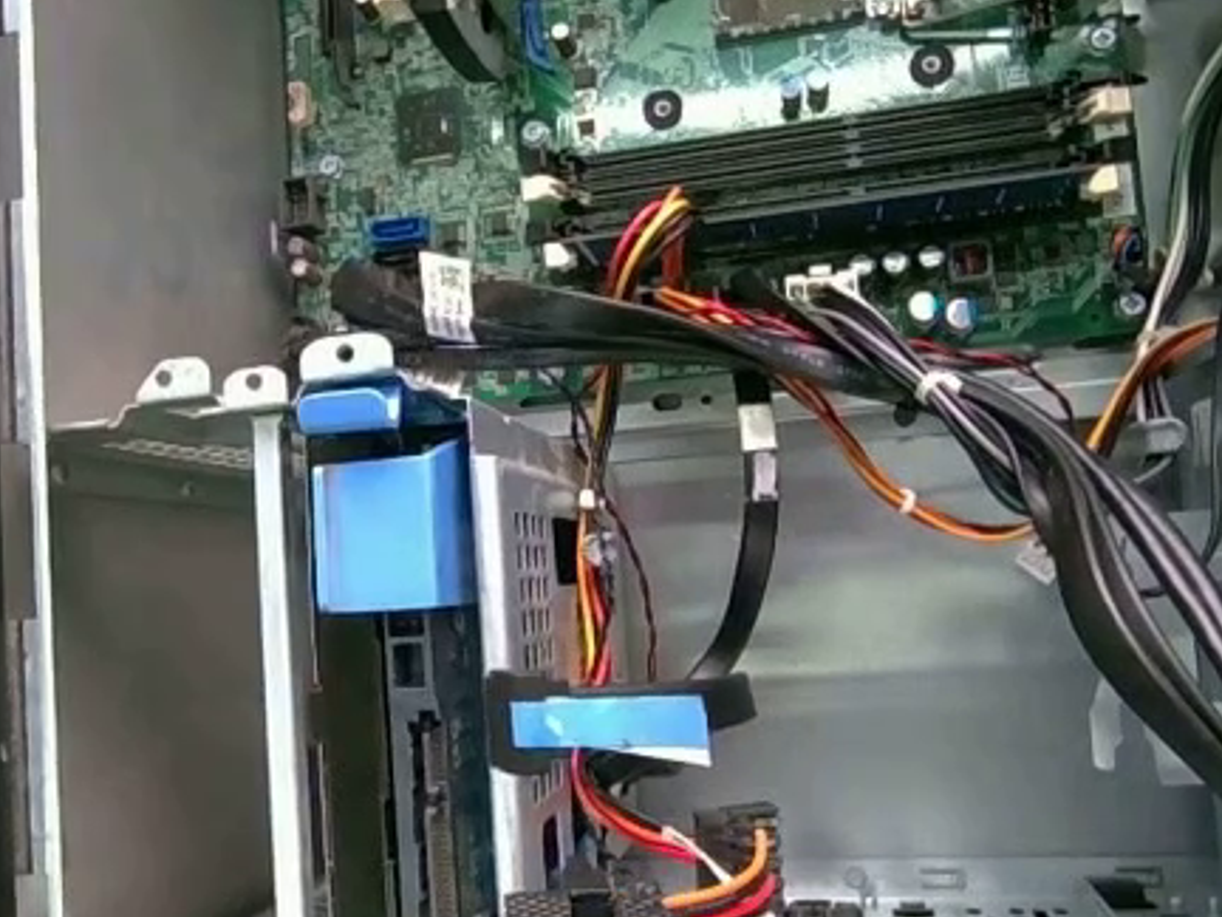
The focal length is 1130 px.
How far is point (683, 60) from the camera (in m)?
0.33
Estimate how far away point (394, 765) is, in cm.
19.5
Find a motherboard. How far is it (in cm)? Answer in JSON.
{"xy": [844, 24], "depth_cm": 31.5}
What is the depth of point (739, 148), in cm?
31.4
